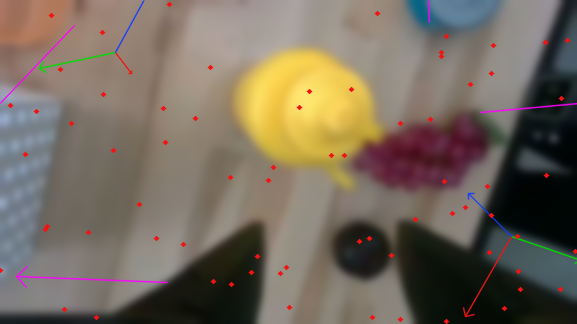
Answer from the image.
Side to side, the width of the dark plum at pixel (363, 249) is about 5.7 centimeters.
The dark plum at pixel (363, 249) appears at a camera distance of 35.3 centimeters.
